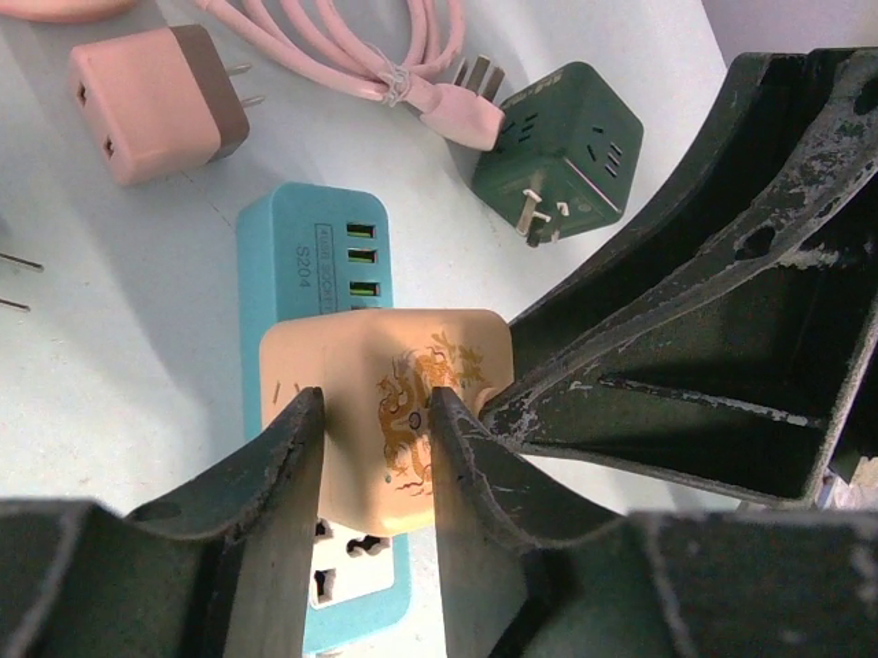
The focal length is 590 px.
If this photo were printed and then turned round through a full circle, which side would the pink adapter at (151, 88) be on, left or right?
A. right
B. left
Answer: B. left
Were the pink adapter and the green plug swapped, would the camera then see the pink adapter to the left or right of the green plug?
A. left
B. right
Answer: B. right
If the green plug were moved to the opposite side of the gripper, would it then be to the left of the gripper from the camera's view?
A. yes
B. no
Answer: A. yes
